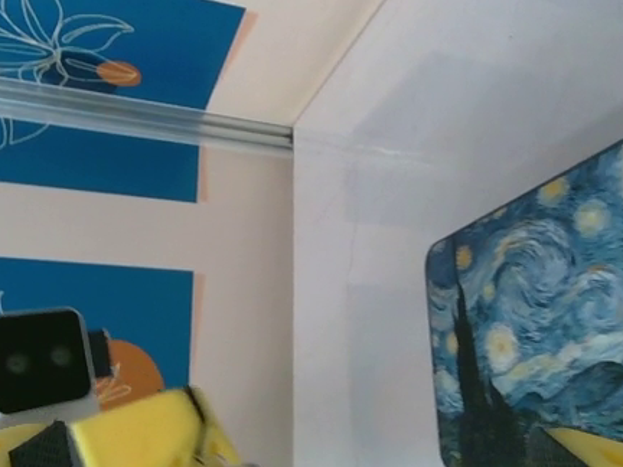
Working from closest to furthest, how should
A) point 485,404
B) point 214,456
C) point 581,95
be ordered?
point 214,456, point 485,404, point 581,95

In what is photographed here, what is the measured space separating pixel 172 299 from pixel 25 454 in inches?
29.71

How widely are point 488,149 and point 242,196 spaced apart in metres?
0.54

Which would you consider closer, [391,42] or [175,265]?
[391,42]

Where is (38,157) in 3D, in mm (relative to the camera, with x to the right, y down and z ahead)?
(-396, -110, 805)

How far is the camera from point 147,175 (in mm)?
857

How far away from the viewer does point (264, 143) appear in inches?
36.52

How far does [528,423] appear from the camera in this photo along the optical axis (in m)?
0.25

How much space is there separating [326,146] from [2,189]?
0.46 meters

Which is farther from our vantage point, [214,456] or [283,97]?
[283,97]

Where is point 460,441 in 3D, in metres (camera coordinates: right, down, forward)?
(0.078, 0.108, 0.294)

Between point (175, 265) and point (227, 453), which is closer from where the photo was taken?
point (227, 453)

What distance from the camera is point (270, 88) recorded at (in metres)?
0.82

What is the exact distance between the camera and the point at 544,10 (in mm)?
380

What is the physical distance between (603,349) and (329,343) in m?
0.46

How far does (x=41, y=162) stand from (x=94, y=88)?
132 millimetres

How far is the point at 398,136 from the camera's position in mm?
552

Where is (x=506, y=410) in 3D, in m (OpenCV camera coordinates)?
(0.091, 0.082, 0.264)

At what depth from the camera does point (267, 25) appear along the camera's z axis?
2.261 ft

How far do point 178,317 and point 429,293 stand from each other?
1.790ft

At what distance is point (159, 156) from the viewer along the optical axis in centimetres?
87.2

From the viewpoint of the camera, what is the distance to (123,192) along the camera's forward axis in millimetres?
835

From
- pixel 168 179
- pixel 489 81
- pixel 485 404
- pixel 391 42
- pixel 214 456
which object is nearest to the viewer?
pixel 214 456
